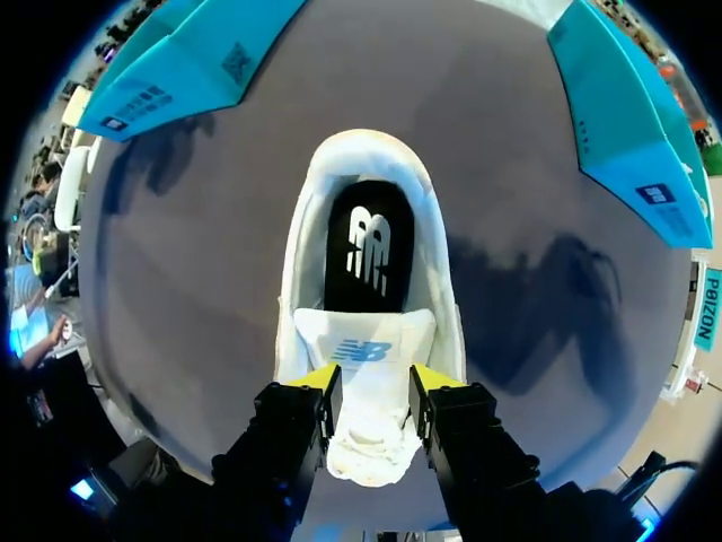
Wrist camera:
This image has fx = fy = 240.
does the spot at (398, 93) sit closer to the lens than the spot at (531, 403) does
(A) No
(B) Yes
(B)
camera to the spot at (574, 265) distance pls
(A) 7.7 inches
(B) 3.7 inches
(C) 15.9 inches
(A)
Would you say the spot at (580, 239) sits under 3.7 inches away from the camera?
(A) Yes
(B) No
(B)
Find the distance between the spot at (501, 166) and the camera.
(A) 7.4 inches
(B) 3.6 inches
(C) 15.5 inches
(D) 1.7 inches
(A)
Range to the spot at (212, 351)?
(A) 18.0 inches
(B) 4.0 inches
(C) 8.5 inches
(C)
